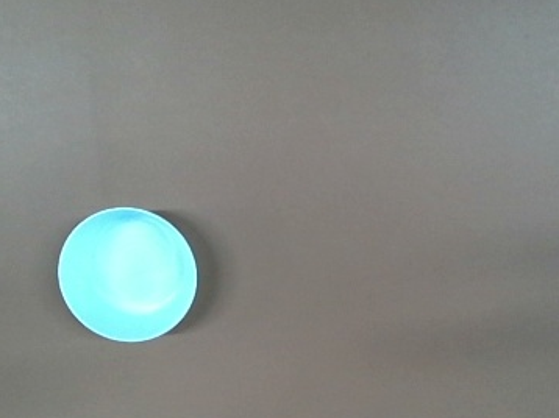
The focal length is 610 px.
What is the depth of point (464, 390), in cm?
57.6
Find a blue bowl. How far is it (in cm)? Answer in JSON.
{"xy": [128, 275], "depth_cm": 56.2}
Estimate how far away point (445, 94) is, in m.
0.530
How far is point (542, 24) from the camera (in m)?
0.518
